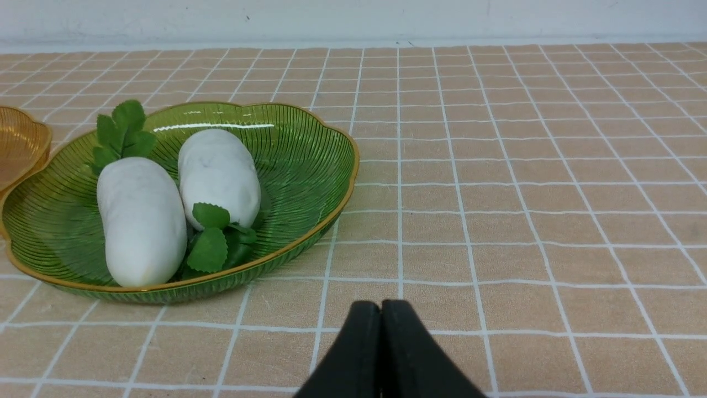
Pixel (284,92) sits 59.0 cm from the camera.
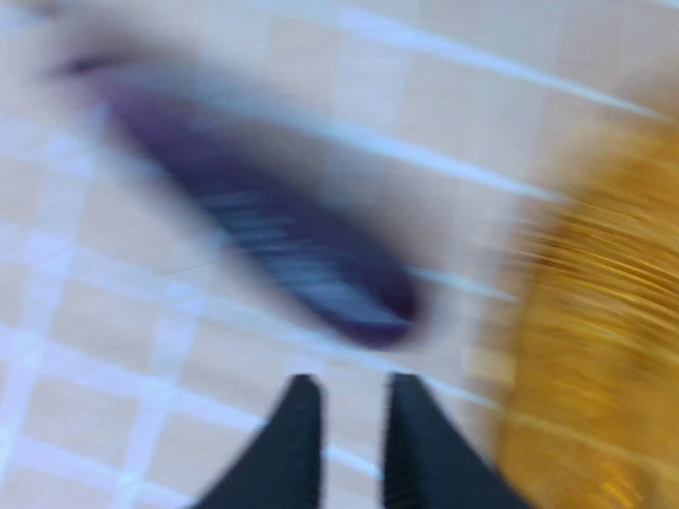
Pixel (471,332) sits 23.4 cm from the camera.
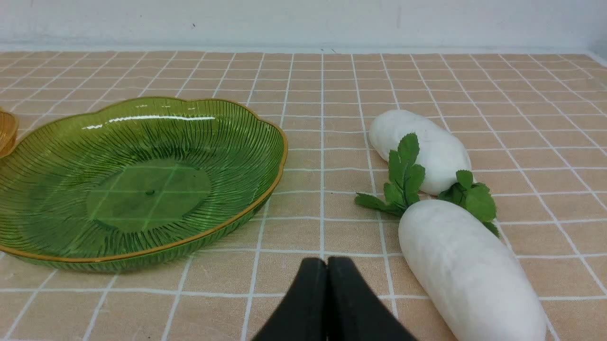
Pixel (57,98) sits 56.1 cm from the camera.
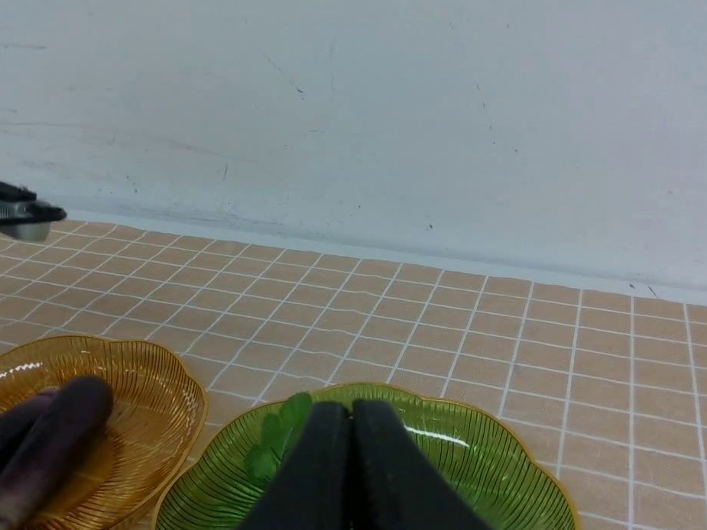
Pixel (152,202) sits 91.8 cm from the camera.
